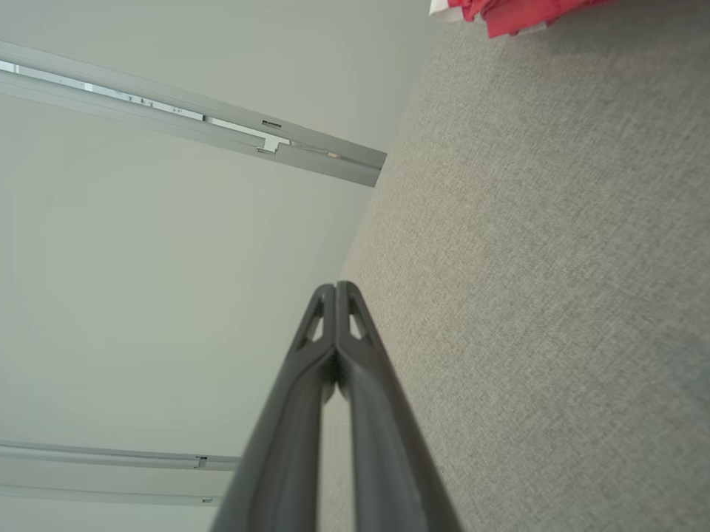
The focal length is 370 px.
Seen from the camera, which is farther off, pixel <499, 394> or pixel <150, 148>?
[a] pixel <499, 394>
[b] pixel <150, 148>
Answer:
[b] pixel <150, 148>
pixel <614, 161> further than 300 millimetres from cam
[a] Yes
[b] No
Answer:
[b] No
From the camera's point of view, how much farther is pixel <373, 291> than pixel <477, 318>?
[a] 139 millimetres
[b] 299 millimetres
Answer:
[a] 139 millimetres
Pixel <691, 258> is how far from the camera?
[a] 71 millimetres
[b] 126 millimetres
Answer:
[b] 126 millimetres
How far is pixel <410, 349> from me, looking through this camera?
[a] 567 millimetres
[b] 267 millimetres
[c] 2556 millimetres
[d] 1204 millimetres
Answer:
[b] 267 millimetres
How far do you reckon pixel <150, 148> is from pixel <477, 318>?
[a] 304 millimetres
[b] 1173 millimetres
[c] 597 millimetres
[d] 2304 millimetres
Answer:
[c] 597 millimetres
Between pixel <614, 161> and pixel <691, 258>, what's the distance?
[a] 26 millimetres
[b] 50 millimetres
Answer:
[b] 50 millimetres
